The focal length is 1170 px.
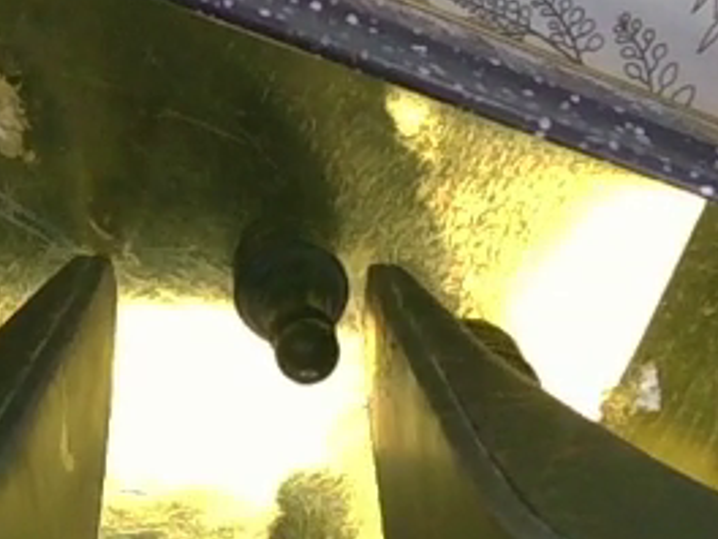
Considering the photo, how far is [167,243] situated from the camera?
16.0 centimetres

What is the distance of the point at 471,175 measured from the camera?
16.2cm

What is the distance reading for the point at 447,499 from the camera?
0.286 feet

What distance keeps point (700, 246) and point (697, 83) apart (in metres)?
0.023

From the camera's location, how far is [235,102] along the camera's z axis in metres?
0.153

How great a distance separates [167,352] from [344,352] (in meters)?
0.025

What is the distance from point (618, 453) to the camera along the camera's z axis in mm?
91

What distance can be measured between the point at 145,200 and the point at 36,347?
0.168 ft

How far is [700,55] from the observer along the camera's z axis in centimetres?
16.5

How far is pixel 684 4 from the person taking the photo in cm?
16.2

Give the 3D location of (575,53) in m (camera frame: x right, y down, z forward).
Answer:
(0.029, -0.030, 0.162)

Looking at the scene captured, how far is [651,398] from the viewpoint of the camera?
181 mm

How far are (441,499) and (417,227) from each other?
7.7 centimetres

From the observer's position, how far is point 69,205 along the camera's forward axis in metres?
0.155

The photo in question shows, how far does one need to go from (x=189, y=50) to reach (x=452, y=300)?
0.052 m

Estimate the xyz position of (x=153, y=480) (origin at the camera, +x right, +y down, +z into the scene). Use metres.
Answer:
(-0.031, 0.031, 0.175)

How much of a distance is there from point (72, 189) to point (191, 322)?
0.084 feet

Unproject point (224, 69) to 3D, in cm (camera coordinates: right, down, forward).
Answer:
(-1.8, -2.6, 15.1)
